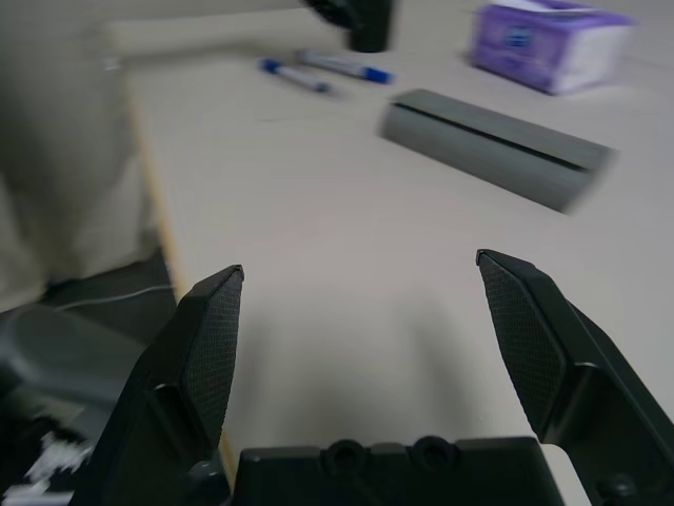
how much further is the point at <180, 202> than the point at <108, 436> from the cam
Answer: 201 mm
The point at <463, 359> and the point at <129, 396>: which one is nearer to the camera?
Answer: The point at <129, 396>
From this vantage point, how far off is the point at <274, 376>?
Answer: 175 mm
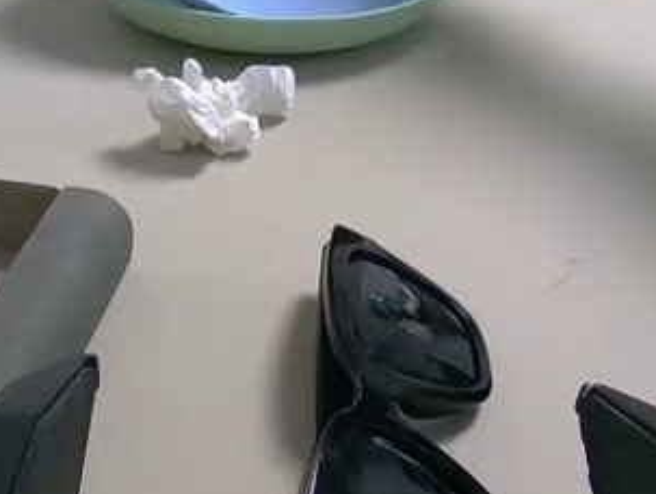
how much further is the point at <516, 256> than the point at <124, 412> from the cam
Answer: 77 mm
The point at <42, 191> and the point at <490, 61>: which one is nearer to the camera?
Answer: The point at <42, 191>
From this vantage point, how far off is the point at <185, 44>?
Answer: 425 mm
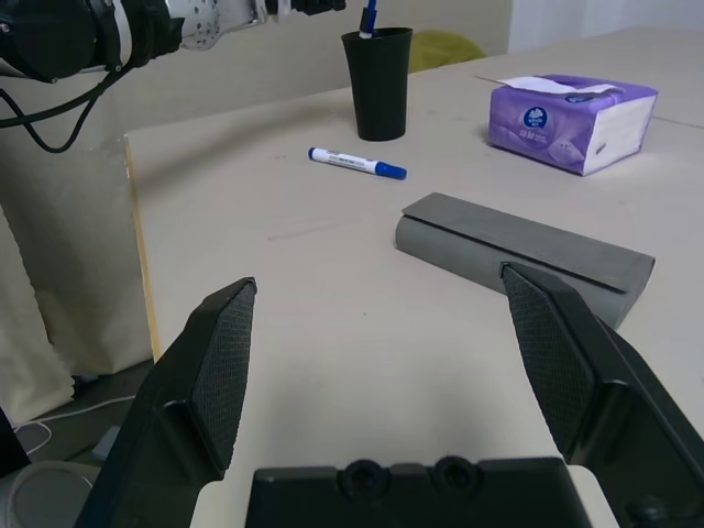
how much further is the point at <473, 103> than the point at <43, 42> from the cam
Answer: 329 mm
The point at <652, 459> and the point at <21, 367>: which one is nearer to the camera?
Answer: The point at <652, 459>
From this vantage point, how far off is the point at <355, 111>?
Answer: 531 mm
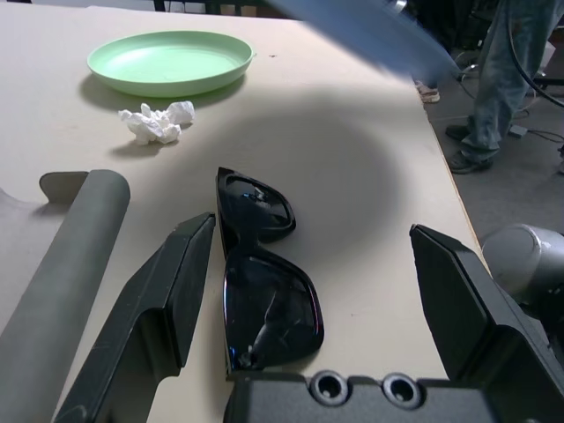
how much further is the point at <198, 200> than the point at <195, 387> from the cam
Answer: 99 mm
The point at <215, 166> and the point at <233, 110>: which one is nearer to the camera?
Answer: The point at <215, 166>
From this vantage point, how far off is the point at <357, 181>?
Answer: 277 mm
